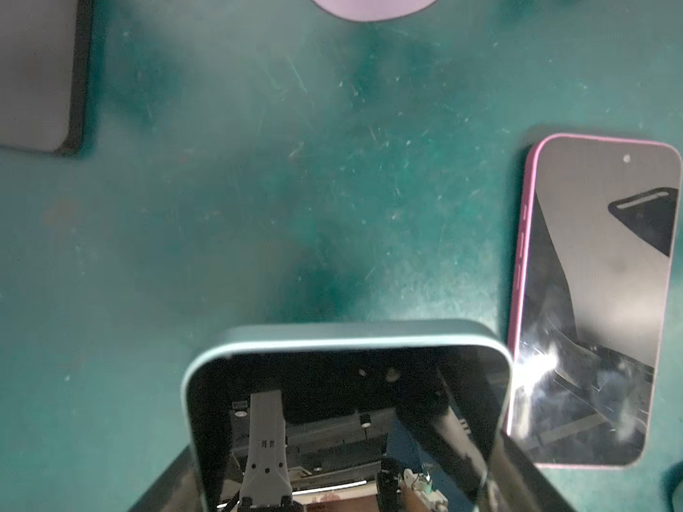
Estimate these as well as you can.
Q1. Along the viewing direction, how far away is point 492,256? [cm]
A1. 15.4

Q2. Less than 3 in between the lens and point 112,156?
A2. No

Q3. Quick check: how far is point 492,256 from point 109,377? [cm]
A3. 18.7

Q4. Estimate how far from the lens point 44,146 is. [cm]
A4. 13.4

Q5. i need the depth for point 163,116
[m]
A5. 0.143

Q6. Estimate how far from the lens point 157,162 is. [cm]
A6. 14.3

